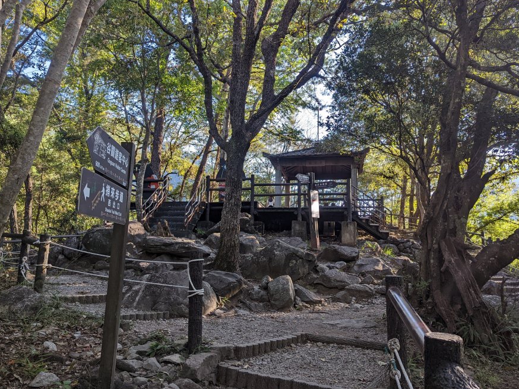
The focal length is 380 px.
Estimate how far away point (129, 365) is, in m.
3.438
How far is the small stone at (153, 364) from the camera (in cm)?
352.7
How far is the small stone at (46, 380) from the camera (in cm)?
318.2
